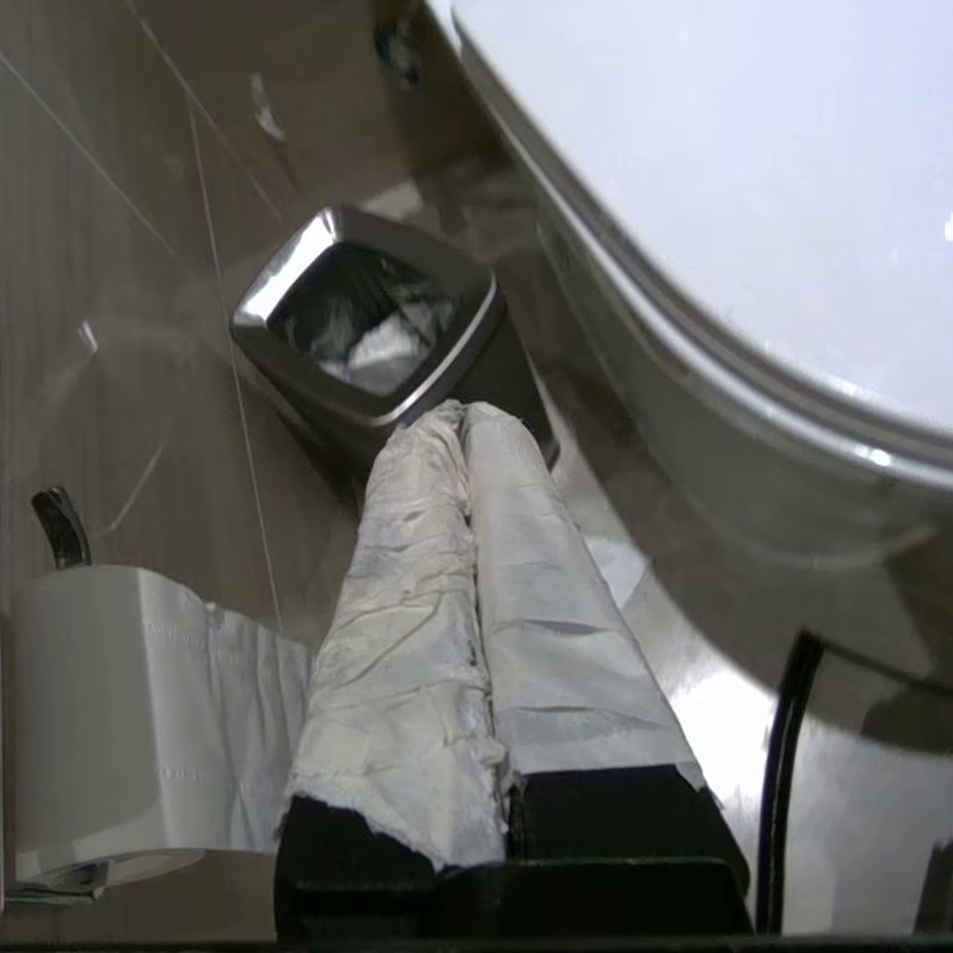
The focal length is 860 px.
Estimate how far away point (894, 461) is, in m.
0.405
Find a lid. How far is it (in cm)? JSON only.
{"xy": [906, 180], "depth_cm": 44.6}
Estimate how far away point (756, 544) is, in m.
0.811
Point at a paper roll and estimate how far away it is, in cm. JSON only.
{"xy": [158, 690], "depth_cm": 28.8}
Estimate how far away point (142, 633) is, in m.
0.295
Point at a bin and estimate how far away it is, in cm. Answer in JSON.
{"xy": [376, 335], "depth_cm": 83.0}
